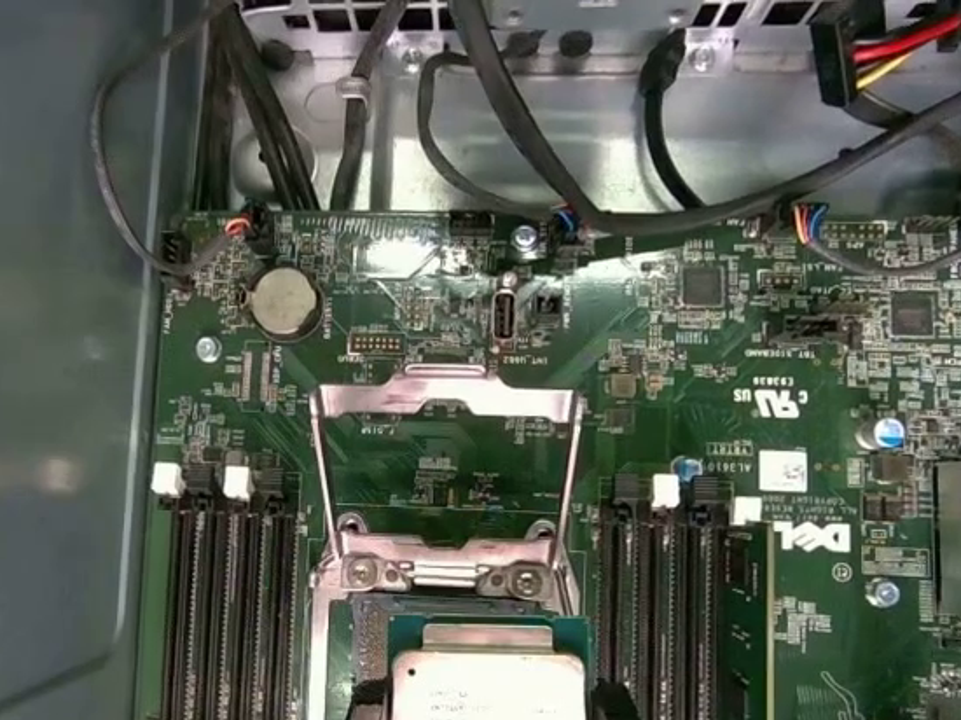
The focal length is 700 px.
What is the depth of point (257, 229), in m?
0.199
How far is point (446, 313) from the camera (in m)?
0.206
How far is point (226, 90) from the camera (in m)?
0.232
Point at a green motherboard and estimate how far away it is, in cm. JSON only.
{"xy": [767, 610], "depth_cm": 16.0}
